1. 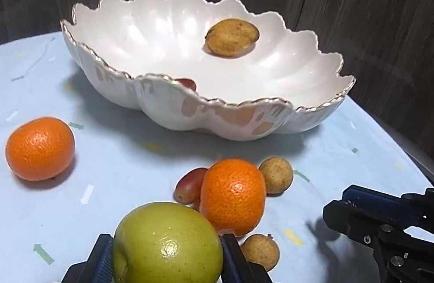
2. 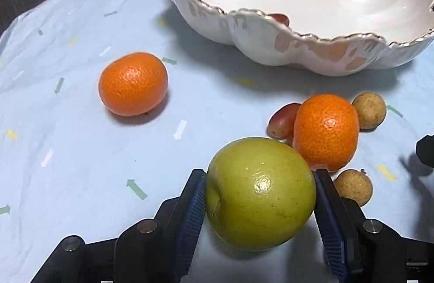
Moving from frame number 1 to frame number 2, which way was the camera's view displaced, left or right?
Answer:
left
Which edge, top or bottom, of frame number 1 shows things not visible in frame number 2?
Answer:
top
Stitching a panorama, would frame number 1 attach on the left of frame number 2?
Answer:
no
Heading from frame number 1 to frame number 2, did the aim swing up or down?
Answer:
down
